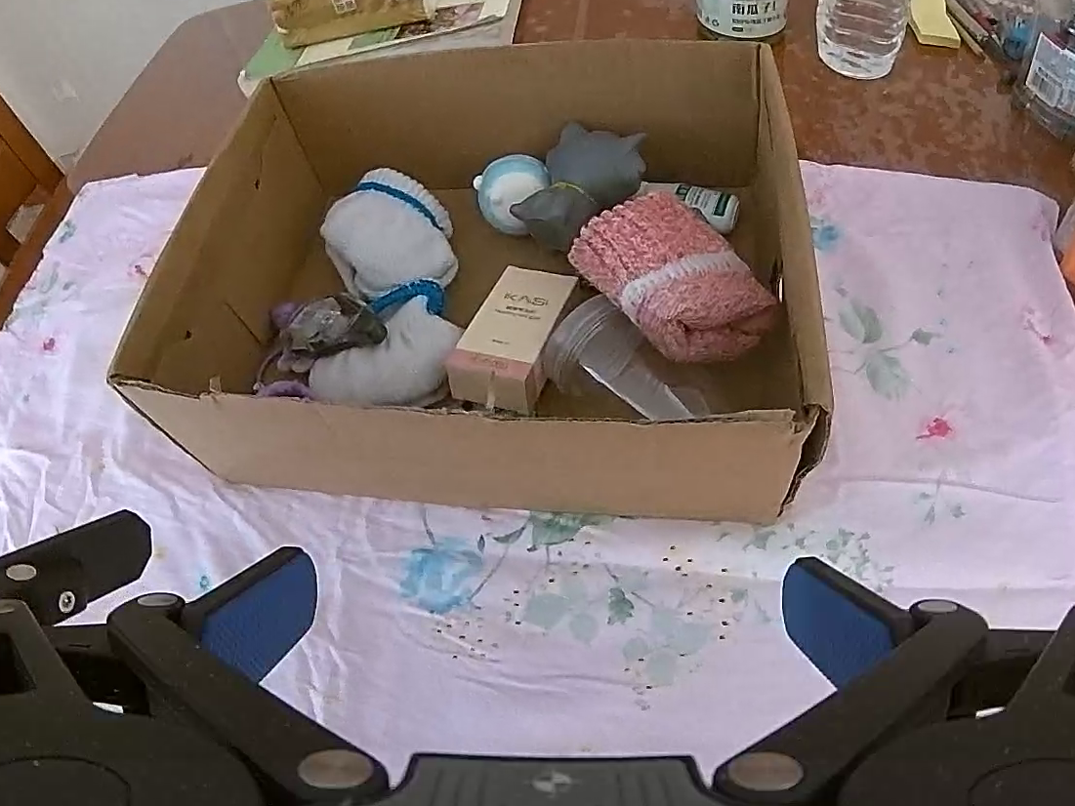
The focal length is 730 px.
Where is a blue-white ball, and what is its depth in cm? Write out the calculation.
Location: (514, 188)
Endpoints: (492, 228), (521, 154)
Size in the image = √((521 - 492)² + (228 - 154)²) = 79 px
Physical size ≈ 4.4 cm
Depth = focal length × physical size / size in the image = 730 × 4.4 / 79 = 40.7 cm
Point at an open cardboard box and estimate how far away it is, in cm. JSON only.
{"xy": [479, 460], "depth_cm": 27.6}
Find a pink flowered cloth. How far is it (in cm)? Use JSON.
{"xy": [948, 328], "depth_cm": 35.1}
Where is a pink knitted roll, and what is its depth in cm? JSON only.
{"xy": [670, 274], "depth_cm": 30.0}
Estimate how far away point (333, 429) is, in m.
0.266
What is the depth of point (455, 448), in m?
0.267
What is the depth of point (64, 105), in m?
1.608
